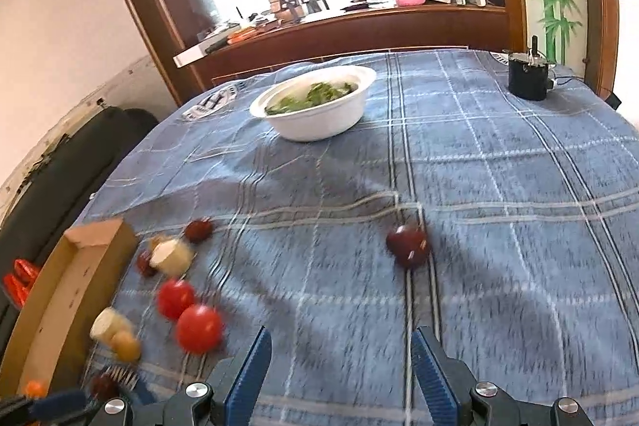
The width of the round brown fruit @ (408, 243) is 24 millimeters.
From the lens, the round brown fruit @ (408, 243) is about 182 millimeters away.
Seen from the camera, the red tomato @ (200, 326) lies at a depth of 176 millimeters.
